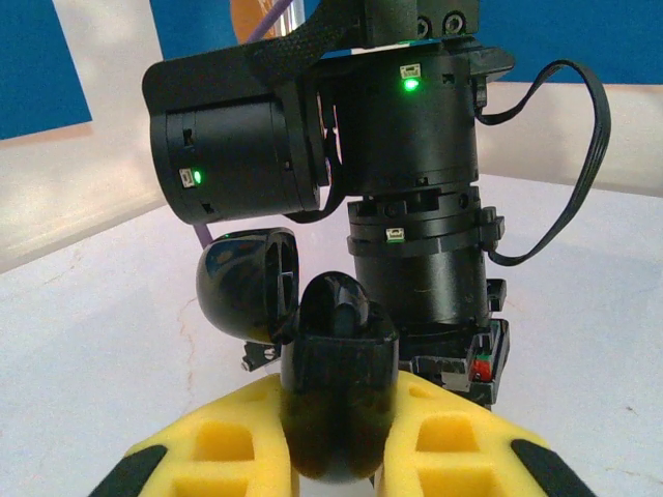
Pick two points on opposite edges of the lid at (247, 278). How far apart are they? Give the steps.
Real span: about 2.0 cm
Endpoints: (247, 230), (247, 341)
Span in pixels = 341 - 230 = 111 px
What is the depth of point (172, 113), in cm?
15.0
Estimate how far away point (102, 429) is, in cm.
25.6
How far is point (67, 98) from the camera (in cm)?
48.6
